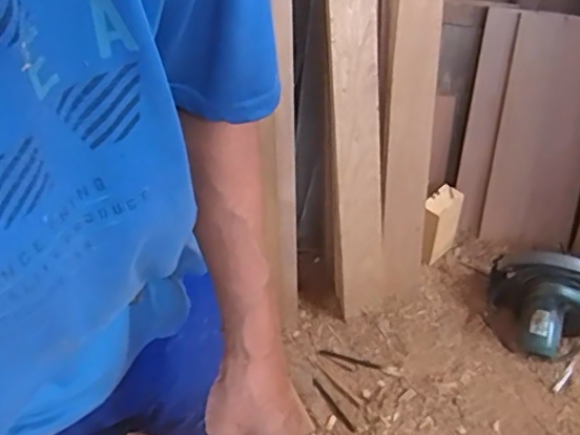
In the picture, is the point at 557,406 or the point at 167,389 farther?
the point at 557,406

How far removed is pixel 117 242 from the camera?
0.38 meters

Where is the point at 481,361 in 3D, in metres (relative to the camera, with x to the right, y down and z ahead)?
(0.420, 0.313, 1.343)

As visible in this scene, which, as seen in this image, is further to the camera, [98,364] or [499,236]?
[499,236]

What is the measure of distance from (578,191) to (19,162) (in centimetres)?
142.8

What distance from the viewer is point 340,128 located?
3.918 ft

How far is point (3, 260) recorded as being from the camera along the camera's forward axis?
30.7cm

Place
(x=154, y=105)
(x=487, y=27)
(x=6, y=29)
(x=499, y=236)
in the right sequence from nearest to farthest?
(x=6, y=29)
(x=154, y=105)
(x=487, y=27)
(x=499, y=236)

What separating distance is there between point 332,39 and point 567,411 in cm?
89.4

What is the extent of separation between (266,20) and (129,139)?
4.46 inches

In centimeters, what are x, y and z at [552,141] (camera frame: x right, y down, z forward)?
(65.8, -19.1, 148.8)

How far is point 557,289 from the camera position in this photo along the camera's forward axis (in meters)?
1.27

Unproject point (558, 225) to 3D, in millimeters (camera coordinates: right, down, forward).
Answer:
(671, 19, 1497)

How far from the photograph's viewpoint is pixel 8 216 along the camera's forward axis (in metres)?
0.29

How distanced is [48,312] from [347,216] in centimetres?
94.1

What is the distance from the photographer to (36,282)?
1.114ft

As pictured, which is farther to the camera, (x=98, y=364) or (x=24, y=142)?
(x=98, y=364)

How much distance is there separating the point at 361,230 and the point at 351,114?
249 mm

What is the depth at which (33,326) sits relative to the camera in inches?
14.51

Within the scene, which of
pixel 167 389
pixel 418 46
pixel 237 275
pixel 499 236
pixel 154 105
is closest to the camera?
pixel 154 105

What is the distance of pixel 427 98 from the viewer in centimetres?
121.2

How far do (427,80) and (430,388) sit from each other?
640 millimetres

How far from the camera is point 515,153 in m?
1.56
